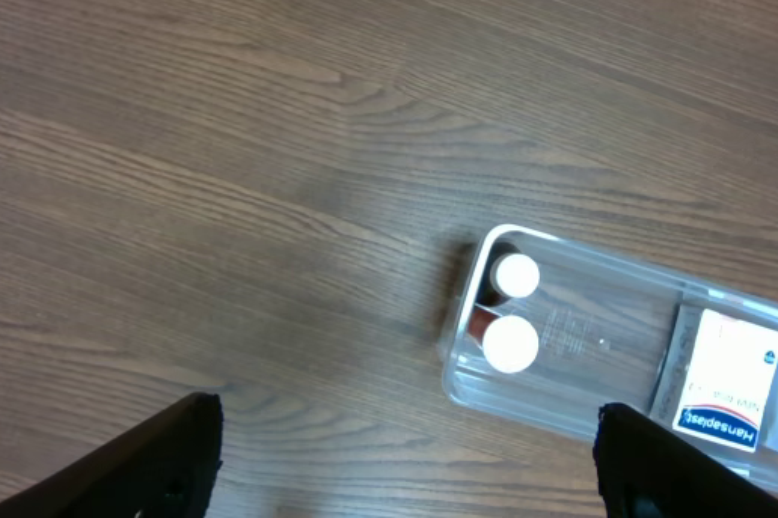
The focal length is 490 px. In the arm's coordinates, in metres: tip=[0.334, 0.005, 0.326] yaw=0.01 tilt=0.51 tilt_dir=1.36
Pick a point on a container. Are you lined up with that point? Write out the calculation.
Container: pixel (608, 304)
Where the gripper would land: (360, 302)
Gap right in the picture ≈ 0.227 m
Gap up in the picture ≈ 0.000 m
Picture right, in the arm's axes = (cos(yaw), sin(yaw)) = (cos(0.01), sin(0.01)) = (1.000, 0.010)
Picture up, in the arm's axes = (-sin(yaw), cos(yaw)) = (-0.010, 1.000)
Move = gap right * picture right + gap up * picture up = 0.227 * (1.000, 0.010) + 0.000 * (-0.010, 1.000) = (0.227, 0.002) m
Goal = tip + move = (0.334, 0.005) + (0.227, 0.002) = (0.561, 0.007) m
Distance to move = sqrt(0.227^2 + 0.002^2) = 0.227 m
Lined up (within 0.02 m)? 0.227 >= 0.02, so no
